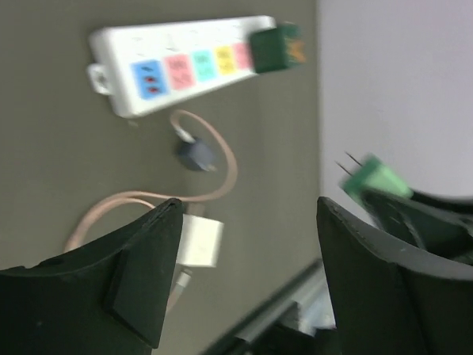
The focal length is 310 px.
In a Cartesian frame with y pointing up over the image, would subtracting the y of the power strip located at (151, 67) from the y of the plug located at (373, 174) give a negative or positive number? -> negative
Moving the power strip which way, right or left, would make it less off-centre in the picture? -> right
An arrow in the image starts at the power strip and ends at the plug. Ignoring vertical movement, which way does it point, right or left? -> right
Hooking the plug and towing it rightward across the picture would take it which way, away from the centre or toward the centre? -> away from the centre
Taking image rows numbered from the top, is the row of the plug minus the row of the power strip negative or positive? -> positive
